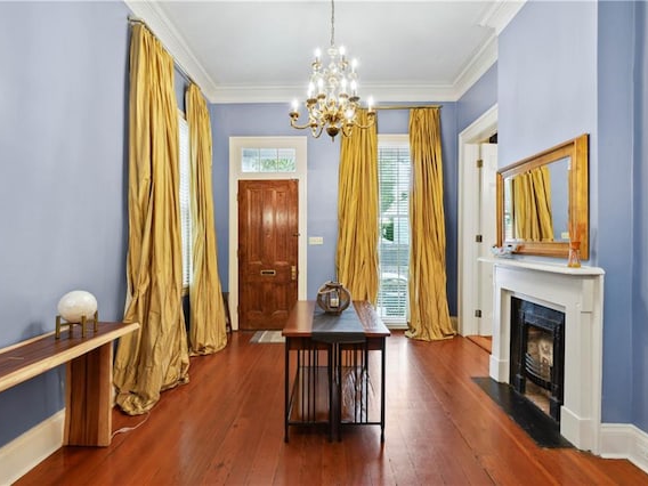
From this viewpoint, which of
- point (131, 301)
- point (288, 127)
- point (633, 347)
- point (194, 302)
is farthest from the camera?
point (288, 127)

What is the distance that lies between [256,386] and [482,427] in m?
1.79

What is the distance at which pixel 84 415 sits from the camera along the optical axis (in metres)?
2.17

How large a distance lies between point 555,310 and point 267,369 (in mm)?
2509

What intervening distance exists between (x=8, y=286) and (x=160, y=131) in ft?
5.28

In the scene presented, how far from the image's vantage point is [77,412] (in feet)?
7.12

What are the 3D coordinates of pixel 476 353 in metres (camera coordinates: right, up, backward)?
(1.70, -1.22, -3.87)

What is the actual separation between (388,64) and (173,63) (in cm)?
233

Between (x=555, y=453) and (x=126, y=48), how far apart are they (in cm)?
411

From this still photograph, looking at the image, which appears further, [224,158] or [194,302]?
[224,158]

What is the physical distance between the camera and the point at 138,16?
296 centimetres

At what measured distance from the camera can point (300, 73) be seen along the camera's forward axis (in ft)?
14.1

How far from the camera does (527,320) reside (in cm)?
273

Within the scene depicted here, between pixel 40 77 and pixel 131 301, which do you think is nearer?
pixel 40 77

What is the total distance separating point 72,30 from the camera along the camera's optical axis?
2261 mm

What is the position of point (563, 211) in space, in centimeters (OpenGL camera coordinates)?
(162, 21, -234)

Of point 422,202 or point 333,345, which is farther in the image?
point 422,202

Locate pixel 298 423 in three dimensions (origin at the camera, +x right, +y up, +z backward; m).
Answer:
(-0.16, -1.16, -2.26)

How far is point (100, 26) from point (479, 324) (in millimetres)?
4801

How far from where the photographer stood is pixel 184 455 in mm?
2078

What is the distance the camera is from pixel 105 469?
1.96 meters

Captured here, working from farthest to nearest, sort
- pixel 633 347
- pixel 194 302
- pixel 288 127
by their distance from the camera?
pixel 288 127 > pixel 194 302 > pixel 633 347

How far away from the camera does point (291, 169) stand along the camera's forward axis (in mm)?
4777
